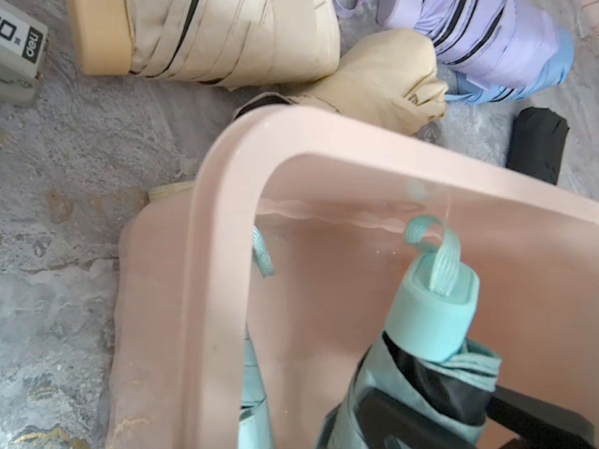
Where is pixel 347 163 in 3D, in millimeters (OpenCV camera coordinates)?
(14, -18, 135)

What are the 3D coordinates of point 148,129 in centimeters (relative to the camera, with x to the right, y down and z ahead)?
(-8.7, -5.1, 22.6)

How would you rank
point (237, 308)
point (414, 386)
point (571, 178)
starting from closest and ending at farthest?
1. point (237, 308)
2. point (414, 386)
3. point (571, 178)

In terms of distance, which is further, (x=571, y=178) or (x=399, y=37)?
(x=571, y=178)

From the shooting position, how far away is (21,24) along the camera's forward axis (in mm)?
155

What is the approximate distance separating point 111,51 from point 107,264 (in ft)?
0.332

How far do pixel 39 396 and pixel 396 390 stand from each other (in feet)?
0.554

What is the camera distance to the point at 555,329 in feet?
0.963

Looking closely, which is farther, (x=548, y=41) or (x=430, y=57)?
(x=548, y=41)

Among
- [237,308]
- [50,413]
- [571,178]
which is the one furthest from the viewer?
[571,178]

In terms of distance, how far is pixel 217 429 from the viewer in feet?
0.327

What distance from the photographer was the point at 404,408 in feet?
0.552

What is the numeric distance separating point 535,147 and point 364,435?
0.411 meters

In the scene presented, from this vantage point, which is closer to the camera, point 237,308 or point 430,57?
point 237,308

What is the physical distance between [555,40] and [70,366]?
442 mm

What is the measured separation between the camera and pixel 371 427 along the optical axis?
0.171 meters

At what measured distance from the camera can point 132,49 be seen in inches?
7.65

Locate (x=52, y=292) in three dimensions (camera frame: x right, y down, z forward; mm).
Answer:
(-125, 32, 192)

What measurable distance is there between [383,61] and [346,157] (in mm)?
173

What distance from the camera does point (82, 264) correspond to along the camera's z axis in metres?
0.201

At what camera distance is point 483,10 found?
1.159 ft

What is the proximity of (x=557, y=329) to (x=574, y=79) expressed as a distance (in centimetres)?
46.2

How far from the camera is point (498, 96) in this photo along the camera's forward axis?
43.5cm
